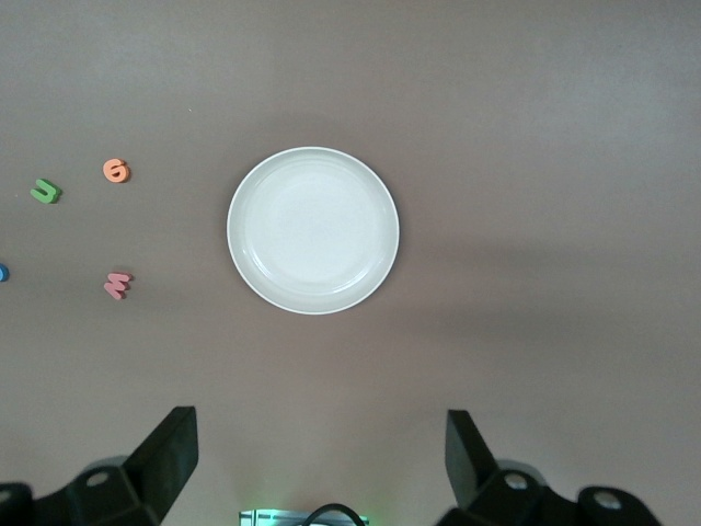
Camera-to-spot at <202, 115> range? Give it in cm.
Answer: 47.5
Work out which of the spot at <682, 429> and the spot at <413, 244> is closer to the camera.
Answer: spot at <413, 244>
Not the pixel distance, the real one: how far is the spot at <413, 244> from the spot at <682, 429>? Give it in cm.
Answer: 48.6
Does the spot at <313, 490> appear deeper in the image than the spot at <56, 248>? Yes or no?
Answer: yes
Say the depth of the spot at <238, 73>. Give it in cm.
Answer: 46.4
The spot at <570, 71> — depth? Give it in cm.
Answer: 46.8
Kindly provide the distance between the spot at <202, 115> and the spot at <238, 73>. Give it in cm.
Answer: 6.2
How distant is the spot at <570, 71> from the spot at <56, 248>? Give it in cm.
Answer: 63.8
